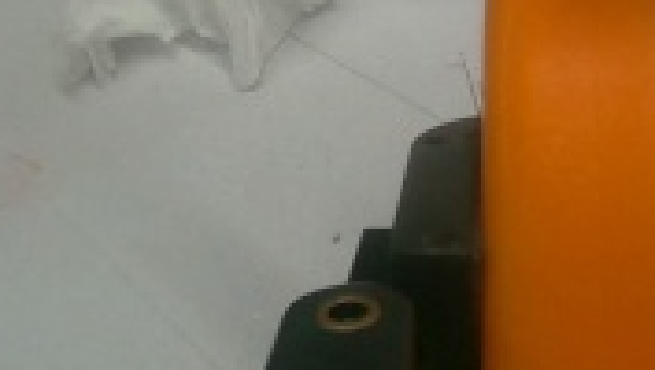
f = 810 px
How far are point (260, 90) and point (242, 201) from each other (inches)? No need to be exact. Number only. 2
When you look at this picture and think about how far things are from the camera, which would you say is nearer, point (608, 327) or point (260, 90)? point (608, 327)
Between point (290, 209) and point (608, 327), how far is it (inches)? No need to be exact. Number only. 7
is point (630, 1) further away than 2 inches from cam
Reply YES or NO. YES.
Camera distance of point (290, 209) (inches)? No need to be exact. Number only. 9
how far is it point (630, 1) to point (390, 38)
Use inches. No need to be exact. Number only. 7
